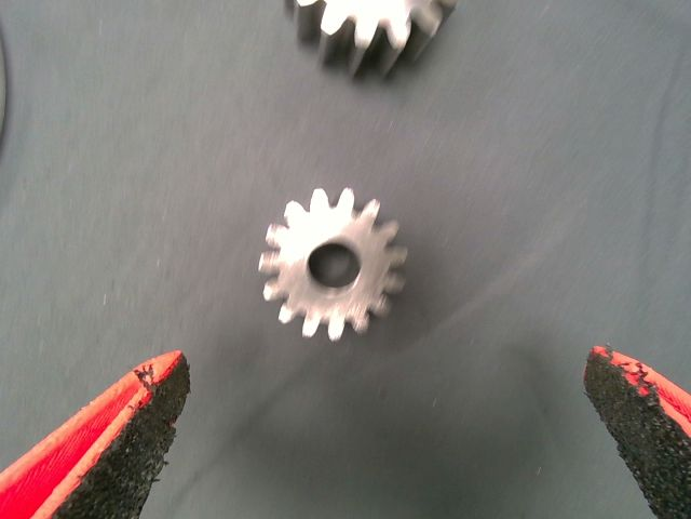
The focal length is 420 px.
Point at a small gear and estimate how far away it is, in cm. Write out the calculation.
Pixel: (325, 226)
Edges: (299, 315), (372, 200)
Span in pixels = √((372 − 299)² + (315 − 200)²) = 136 px
Actual span ≈ 3.8 cm
Distance = focal length × actual span / span in pixels = 420 × 3.8 / 136 = 11.7 cm
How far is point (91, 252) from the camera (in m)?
0.127
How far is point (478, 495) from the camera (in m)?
0.148
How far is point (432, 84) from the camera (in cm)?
13.2
